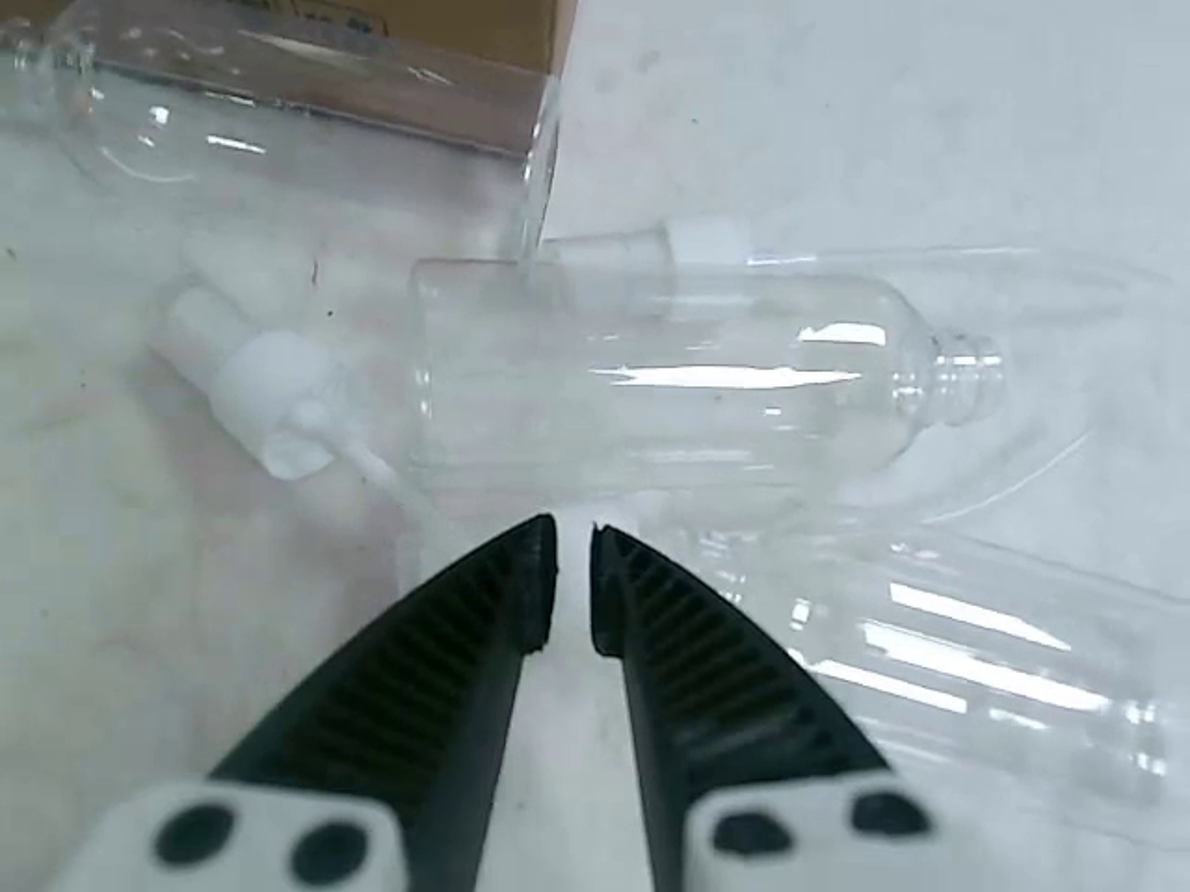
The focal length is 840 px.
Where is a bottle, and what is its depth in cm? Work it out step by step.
Pixel: (568, 380)
Endpoints: (414, 374), (1000, 389)
Span in the image = √((1000 - 414)² + (389 - 374)²) = 586 px
True span ≈ 13.3 cm
Distance from the camera = focal length × true span / span in the image = 840 × 13.3 / 586 = 19.1 cm
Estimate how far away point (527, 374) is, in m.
0.178
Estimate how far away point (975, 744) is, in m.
0.165
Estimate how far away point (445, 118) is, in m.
0.196
